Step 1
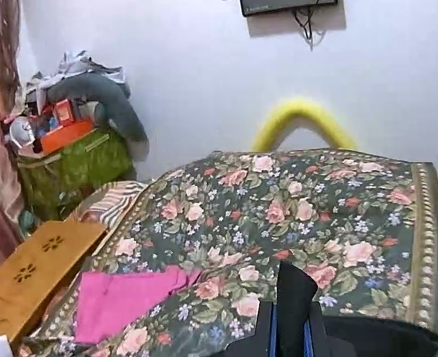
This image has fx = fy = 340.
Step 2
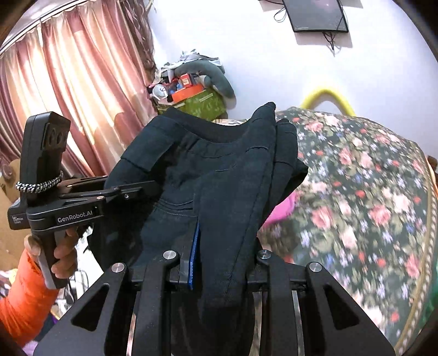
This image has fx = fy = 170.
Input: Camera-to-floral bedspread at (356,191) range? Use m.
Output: 0.292 meters
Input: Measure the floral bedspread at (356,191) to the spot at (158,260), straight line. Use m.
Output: 0.423 meters
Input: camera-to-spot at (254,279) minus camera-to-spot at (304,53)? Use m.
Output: -0.741 meters
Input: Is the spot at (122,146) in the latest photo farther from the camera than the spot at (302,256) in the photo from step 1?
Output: Yes
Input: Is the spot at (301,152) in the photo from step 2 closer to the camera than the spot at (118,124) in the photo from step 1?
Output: Yes
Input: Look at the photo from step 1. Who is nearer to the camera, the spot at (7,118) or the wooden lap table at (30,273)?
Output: The wooden lap table at (30,273)
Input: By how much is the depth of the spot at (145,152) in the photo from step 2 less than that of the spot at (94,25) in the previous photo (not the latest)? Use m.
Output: 1.540 meters
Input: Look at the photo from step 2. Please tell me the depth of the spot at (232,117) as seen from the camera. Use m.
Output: 1.702 meters
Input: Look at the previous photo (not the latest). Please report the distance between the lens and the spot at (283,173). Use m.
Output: 0.778 meters
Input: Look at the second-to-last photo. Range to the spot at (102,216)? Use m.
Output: 1.084 meters
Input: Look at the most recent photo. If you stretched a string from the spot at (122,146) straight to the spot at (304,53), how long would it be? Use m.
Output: 1.747 meters
